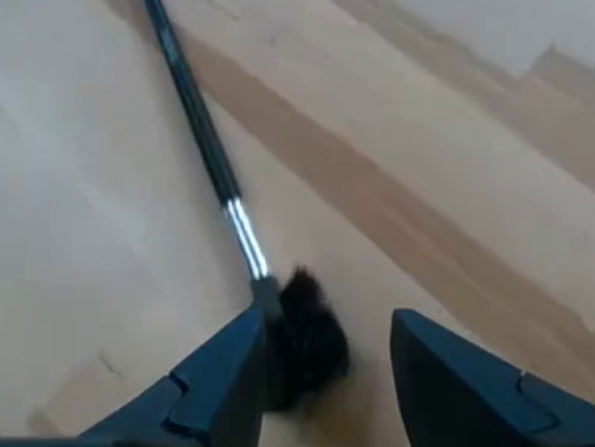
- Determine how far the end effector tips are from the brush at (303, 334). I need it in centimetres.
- 1.4cm.
